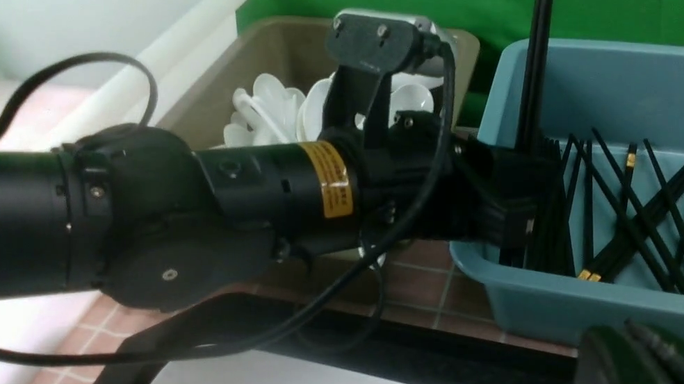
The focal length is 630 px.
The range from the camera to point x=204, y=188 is 27.9 centimetres.
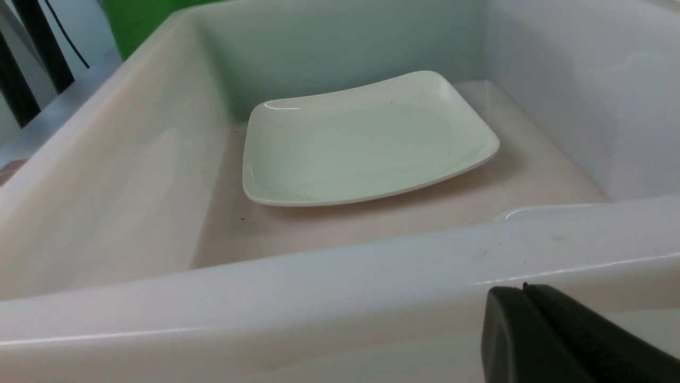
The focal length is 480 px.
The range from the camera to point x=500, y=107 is 53.0 centimetres.
